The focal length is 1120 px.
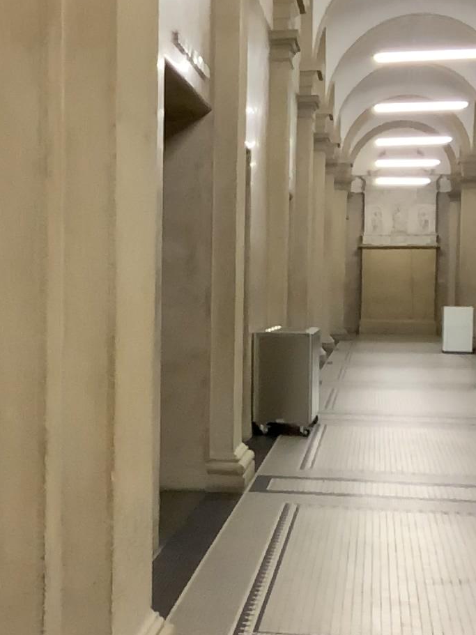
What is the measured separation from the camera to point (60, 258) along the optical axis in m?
3.47

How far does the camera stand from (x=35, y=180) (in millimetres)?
3396

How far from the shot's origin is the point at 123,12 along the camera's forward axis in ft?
11.5

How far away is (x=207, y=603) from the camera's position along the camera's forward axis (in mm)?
4923

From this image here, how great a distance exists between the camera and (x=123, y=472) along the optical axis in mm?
3584
